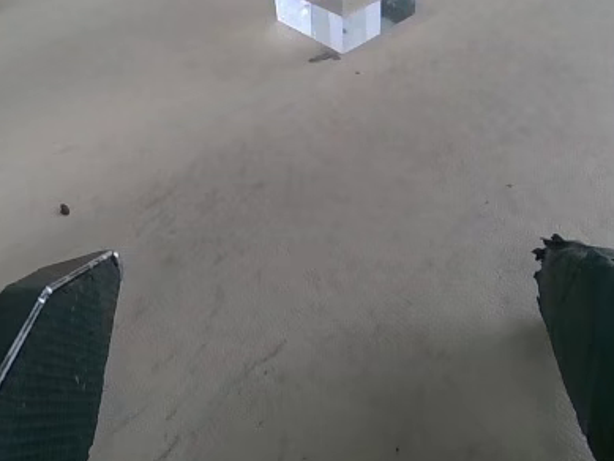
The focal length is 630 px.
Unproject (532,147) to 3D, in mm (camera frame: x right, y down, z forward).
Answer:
(50, -18, 141)

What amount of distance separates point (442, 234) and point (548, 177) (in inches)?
1.12

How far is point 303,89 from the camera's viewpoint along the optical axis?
0.165 m

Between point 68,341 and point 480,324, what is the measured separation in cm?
6.9

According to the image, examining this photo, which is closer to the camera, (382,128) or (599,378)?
(599,378)

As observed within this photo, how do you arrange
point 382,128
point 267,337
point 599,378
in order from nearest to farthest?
point 599,378 → point 267,337 → point 382,128

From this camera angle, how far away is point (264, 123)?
0.509 ft

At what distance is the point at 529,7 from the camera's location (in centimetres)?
18.3

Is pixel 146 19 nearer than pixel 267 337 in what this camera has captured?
No

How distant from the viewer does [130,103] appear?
0.539ft

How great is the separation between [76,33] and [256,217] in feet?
0.340

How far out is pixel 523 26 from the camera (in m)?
0.176

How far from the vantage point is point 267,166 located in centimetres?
14.3

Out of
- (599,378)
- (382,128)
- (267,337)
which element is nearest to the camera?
(599,378)

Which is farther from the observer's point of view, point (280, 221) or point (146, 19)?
point (146, 19)

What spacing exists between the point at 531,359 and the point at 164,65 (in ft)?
0.413

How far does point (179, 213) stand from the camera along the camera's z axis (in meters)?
0.134

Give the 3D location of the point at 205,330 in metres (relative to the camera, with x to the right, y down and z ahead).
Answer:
(-0.019, 0.018, 0.113)

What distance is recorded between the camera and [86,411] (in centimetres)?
8.1

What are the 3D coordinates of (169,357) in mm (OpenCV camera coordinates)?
(-25, 23, 110)

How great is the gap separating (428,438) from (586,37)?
0.408 feet

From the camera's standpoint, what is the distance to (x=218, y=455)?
98mm

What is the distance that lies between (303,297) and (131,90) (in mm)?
87
